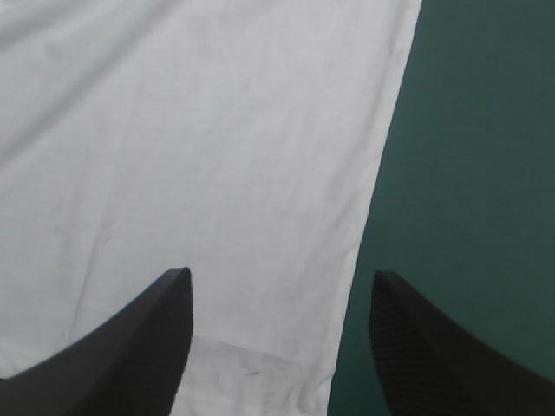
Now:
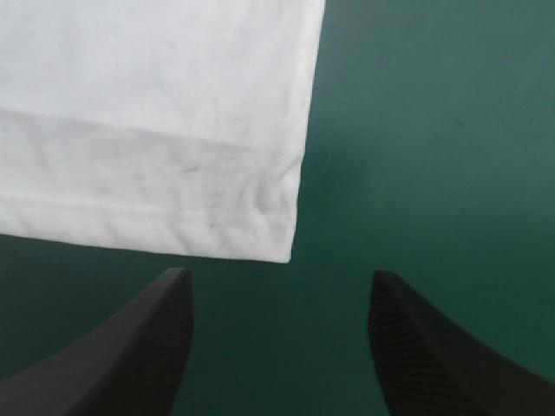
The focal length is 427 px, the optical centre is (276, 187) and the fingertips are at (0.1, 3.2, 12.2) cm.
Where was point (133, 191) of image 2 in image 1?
[211, 386]
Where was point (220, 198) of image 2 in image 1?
[272, 397]
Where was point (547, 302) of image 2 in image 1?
out of view
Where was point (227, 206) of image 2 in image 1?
[276, 404]
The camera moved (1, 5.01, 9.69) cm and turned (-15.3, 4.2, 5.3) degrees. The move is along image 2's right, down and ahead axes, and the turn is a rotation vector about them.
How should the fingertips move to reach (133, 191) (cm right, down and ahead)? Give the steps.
In image 1: (211, 386)
Lens distortion: small
Without the rotation = (211, 386) rotated by (15.3, -4.2, -5.3) degrees = (198, 267)
Disparity in y = 267 − 191 = 76 px
Pixels from centre = 267 − 187 = 80 px
Depth = (focal length × move down − pixels from centre × move ahead) / disparity = (427 × 5.01 − 80 × 9.69) / 76 = (2139.27 − 775.2) / 76 = 1364.07 / 76 = 17.9 cm
Right of the camera = (x − centre x) × depth / focal length = (133 − 276) × 17.9 / 427 = -6.0 cm
Down from the camera = (y − centre y) × depth / focal length = (191 − 187) × 17.9 / 427 = 0.2 cm
Offset = (right, down, depth) − fingertips = (-6.0, 0.2, 17.9) − (0.1, 3.2, 12.2) = (-6.1, -3.0, 5.7) cm
Between the fingers? no
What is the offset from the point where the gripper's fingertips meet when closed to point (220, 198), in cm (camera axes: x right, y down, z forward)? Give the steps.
In image 1: (272, 397)
Lens distortion: small
Without the rotation = (272, 397) rotated by (15.3, -4.2, -5.3) degrees = (255, 270)
Disparity in y = 270 − 198 = 72 px
Pixels from centre = 270 − 187 = 83 px
Depth = (focal length × move down − pixels from centre × move ahead) / disparity = (427 × 5.01 − 83 × 9.69) / 72 = (2139.27 − 804.27) / 72 = 1335 / 72 = 18.5 cm
Right of the camera = (x − centre x) × depth / focal length = (220 − 276) × 18.5 / 427 = -2.4 cm
Down from the camera = (y − centre y) × depth / focal length = (198 − 187) × 18.5 / 427 = 0.5 cm
Offset = (right, down, depth) − fingertips = (-2.4, 0.5, 18.5) − (0.1, 3.2, 12.2) = (-2.5, -2.7, 6.3) cm
Between the fingers? no
